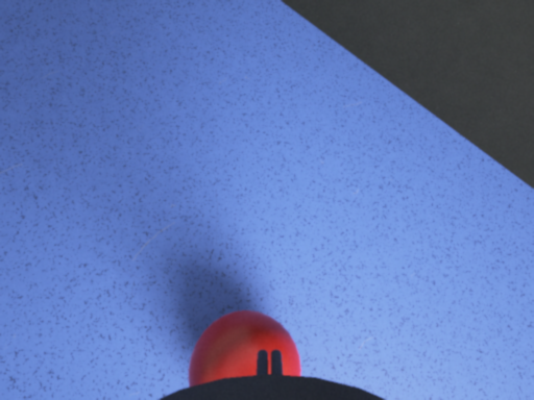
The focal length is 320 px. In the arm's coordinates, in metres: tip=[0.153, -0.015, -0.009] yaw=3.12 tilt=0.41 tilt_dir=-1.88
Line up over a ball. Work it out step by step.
Ball: at (240, 347)
Where the gripper would land: (263, 357)
Error right in the image ≈ -0.008 m
Error up in the image ≈ 0.004 m
Image right, in the arm's axes = (cos(yaw), sin(yaw)) = (cos(3.12), sin(3.12)) = (-1.000, 0.022)
Image up, in the arm's axes = (-sin(yaw), cos(yaw)) = (-0.022, -1.000)
Move = error right × image right + error up × image up = -0.008 × (-1.000, 0.022) + 0.004 × (-0.022, -1.000) = (0.008, -0.004) m
Target = tip + move = (0.153, -0.015) + (0.008, -0.004) = (0.161, -0.019) m
Distance to move = √(0.008² + (-0.004)²) = 0.009 m
Lined up already (within 0.02 m)? 0.009 < 0.02, so yes
